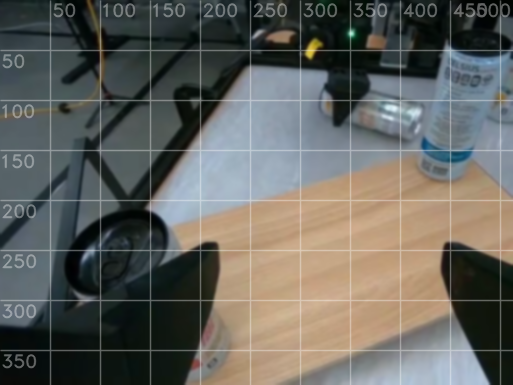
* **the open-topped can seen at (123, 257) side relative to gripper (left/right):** Left
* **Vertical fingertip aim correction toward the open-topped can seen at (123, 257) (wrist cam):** Down
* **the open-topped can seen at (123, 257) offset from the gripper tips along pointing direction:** 2.5 inches
